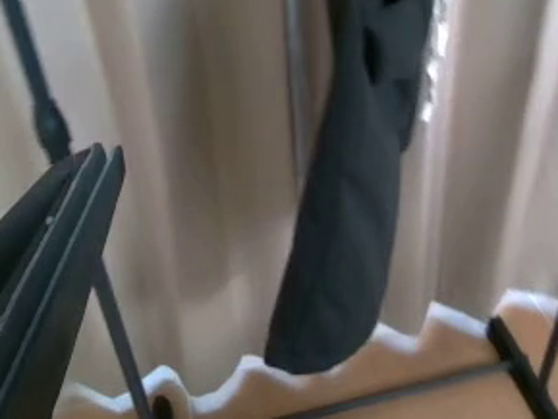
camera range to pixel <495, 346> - 55.6 inches
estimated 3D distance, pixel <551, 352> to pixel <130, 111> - 35.0 inches
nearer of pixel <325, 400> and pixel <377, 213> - pixel <377, 213>
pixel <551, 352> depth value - 47.0 inches
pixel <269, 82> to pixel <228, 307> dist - 20.2 inches
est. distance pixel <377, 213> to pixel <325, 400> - 34.1 inches
